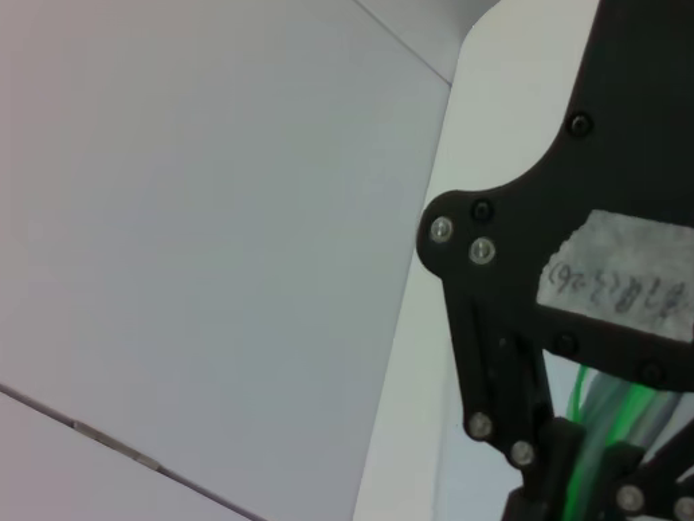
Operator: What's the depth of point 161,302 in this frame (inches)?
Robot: ~16.4 inches
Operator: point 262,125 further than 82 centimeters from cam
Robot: No
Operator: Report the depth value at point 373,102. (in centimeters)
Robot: ~54.7 centimeters
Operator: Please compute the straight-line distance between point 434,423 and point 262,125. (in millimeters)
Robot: ~199 millimeters
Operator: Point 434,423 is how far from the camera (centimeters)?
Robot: ~44.4 centimeters
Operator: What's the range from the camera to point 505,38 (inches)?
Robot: ~22.0 inches
